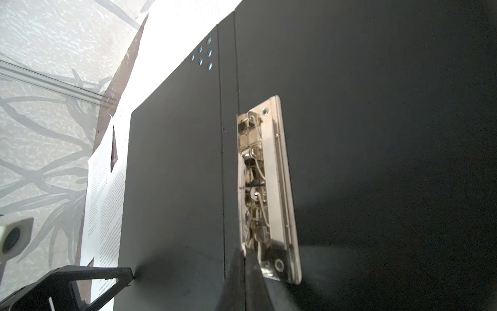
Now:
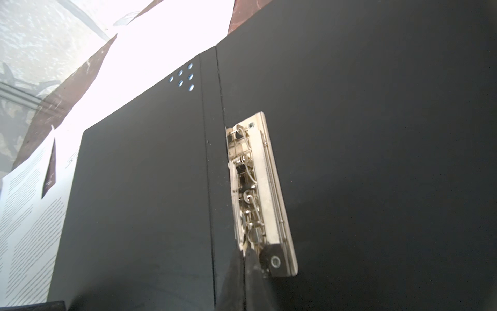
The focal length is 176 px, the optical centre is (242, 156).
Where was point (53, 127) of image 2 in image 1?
[111, 115]
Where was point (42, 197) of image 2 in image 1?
[111, 171]
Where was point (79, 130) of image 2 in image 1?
[127, 114]
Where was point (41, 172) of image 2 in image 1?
[108, 153]
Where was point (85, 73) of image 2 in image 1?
[126, 64]
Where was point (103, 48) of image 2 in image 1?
[136, 37]
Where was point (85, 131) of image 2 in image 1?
[132, 114]
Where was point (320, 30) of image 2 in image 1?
out of view
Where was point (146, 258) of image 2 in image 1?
[180, 209]
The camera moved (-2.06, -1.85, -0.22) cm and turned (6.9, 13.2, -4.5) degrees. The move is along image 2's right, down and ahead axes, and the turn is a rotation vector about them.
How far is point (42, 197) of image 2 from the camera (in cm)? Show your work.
Match in image 1: (111, 171)
Lens distortion: small
Without the rotation = (111, 171) rotated by (-6.9, -13.2, 4.5) degrees = (28, 184)
Parallax in x = 28 − 42 = -14 px
Pixels from centre = 28 − 242 = -214 px
Depth = (focal length × move right − pixels from centre × move ahead) / parallax = (176 × (-2.06) − (-214) × (-0.22)) / (-14) = (-362.56 − 47.08) / (-14) = -409.64 / (-14) = 29.3 cm
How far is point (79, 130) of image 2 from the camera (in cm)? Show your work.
Match in image 1: (127, 114)
Lens distortion: small
Without the rotation = (127, 114) rotated by (-6.9, -13.2, 4.5) degrees = (66, 118)
Parallax in x = 66 − 79 = -13 px
Pixels from centre = 66 − 242 = -176 px
Depth = (focal length × move right − pixels from centre × move ahead) / parallax = (176 × (-2.06) − (-176) × (-0.22)) / (-13) = (-362.56 − 38.72) / (-13) = -401.28 / (-13) = 30.9 cm
